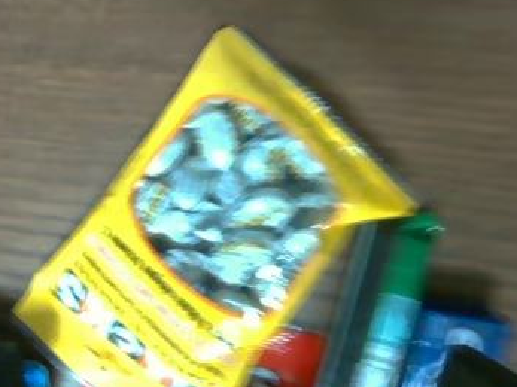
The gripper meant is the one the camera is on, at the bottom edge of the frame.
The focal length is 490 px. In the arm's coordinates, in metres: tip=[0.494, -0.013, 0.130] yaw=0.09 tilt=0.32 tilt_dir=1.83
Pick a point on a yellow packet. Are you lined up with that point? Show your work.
Yellow packet: pixel (172, 285)
Going straight down, the gripper lands at: (239, 242)
Error right in the image ≈ -0.029 m
Error up in the image ≈ -0.020 m
Image right, in the arm's axes = (cos(yaw), sin(yaw)) = (cos(0.09), sin(0.09)) = (0.996, 0.090)
Image up, in the arm's axes = (-sin(yaw), cos(yaw)) = (-0.090, 0.996)
Move = error right * image right + error up * image up = -0.029 * (0.996, 0.090) + (-0.020) * (-0.090, 0.996) = (-0.027, -0.023) m
Goal = tip + move = (0.494, -0.013) + (-0.027, -0.023) = (0.467, -0.036) m
Length of the move = sqrt((-0.027)^2 + (-0.023)^2) = 0.035 m
Lined up (within 0.02 m)? 0.035 >= 0.02, so no
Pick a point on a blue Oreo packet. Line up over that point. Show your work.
Blue Oreo packet: pixel (447, 331)
Going straight down, the gripper lands at: (239, 242)
Error right in the image ≈ 0.092 m
Error up in the image ≈ -0.040 m
Image right, in the arm's axes = (cos(yaw), sin(yaw)) = (cos(0.09), sin(0.09)) = (0.996, 0.090)
Image up, in the arm's axes = (-sin(yaw), cos(yaw)) = (-0.090, 0.996)
Move = error right * image right + error up * image up = 0.092 * (0.996, 0.090) + (-0.040) * (-0.090, 0.996) = (0.095, -0.032) m
Goal = tip + move = (0.494, -0.013) + (0.095, -0.032) = (0.589, -0.045) m
Length of the move = sqrt(0.095^2 + (-0.032)^2) = 0.100 m
Already lined up (within 0.02 m)? 0.100 >= 0.02, so no
